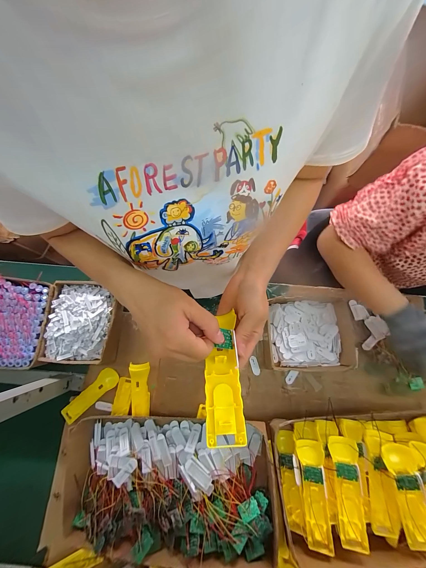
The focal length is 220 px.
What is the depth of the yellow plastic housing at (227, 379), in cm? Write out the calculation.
Endpoints: (217, 316), (228, 447)
True size ≈ 16.6 cm
Apparent size = √((228 − 217)² + (447 − 316)²) = 131 px
Depth = focal length × true size / apparent size = 220 × 16.6 / 131 = 27.9 cm
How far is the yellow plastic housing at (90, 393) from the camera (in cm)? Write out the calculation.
Endpoints: (65, 422), (116, 371)
True size ≈ 18.8 cm
Apparent size = √((116 − 65)² + (422 − 371)²) = 72 px
Depth = focal length × true size / apparent size = 220 × 18.8 / 72 = 57.4 cm
